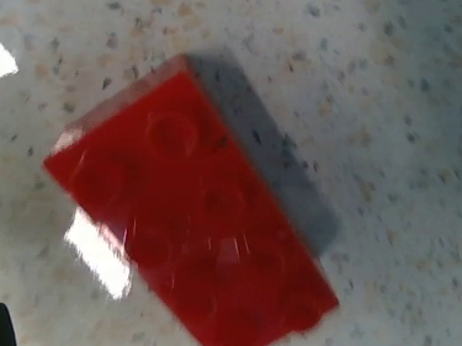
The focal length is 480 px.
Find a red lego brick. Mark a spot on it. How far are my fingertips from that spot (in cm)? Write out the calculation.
Where the fingertips would meet: at (245, 329), depth ~ 9.3 cm
Red lego brick: at (155, 166), depth ~ 8.9 cm
Forward = object depth - fingertip depth = 8.9 - 9.3 = -0.4 cm
Right of the fingertips ~ -1.7 cm
Down from the fingertips ~ -3.2 cm
Total distance = sqrt(forward**2 + right**2 + down**2) = sqrt((-0.4)**2 + (-1.7)**2 + (-3.2)**2) = 3.6 cm
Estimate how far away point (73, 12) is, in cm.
9.6
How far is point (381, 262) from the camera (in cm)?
12.7
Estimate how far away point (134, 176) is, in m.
0.089
